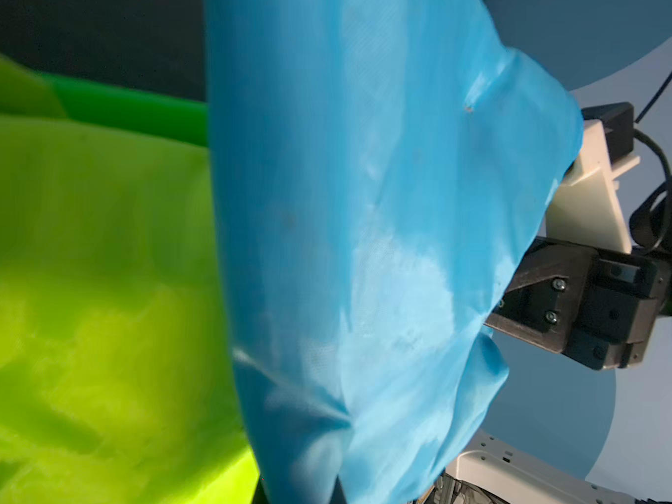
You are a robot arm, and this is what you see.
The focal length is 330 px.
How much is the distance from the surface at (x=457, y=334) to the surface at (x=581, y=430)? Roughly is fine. 80 cm
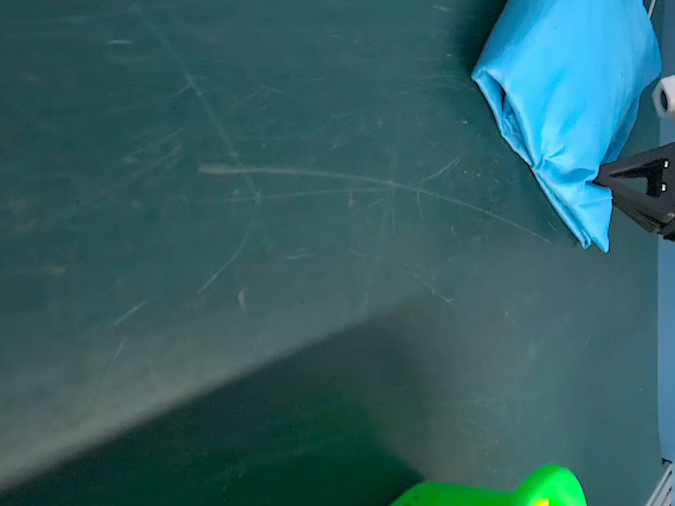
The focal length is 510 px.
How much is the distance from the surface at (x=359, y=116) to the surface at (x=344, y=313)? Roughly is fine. 10 cm
